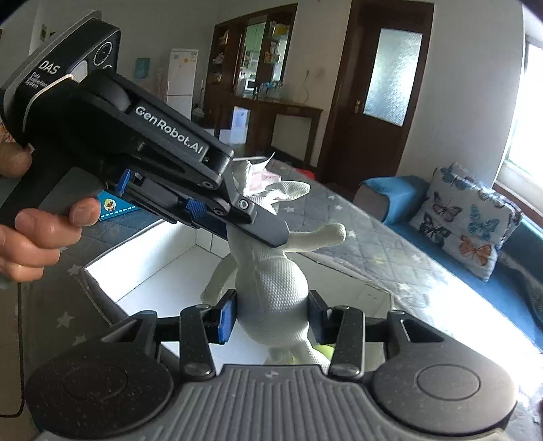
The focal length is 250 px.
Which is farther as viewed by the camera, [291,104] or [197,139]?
[291,104]

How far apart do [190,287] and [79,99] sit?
259mm

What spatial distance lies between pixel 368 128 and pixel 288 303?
2429 mm

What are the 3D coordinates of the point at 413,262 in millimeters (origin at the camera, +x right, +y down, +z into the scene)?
(281, 55, 437)

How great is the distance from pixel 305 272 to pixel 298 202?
0.288 metres

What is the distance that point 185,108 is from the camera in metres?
3.727

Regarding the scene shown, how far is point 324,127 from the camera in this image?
2345 millimetres

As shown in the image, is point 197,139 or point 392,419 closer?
point 392,419

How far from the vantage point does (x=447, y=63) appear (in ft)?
3.900

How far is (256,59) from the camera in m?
3.429

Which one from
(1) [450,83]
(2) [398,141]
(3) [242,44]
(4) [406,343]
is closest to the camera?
(4) [406,343]

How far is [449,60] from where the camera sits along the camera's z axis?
116.4 centimetres

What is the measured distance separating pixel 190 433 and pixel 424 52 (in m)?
2.269

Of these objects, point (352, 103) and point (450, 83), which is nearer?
point (450, 83)

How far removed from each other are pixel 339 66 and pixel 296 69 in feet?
1.973

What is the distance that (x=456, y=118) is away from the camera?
4.302ft

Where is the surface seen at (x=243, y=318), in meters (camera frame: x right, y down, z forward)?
(-0.014, 0.044, 0.126)

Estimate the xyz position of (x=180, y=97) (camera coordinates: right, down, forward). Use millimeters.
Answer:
(-1499, -2271, 3550)

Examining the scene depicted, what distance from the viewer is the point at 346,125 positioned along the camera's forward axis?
233.4 cm

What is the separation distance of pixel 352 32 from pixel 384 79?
0.569m

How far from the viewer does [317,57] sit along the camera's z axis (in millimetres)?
2135

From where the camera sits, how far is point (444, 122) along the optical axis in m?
1.400

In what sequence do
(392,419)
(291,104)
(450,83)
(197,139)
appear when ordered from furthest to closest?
1. (291,104)
2. (450,83)
3. (197,139)
4. (392,419)
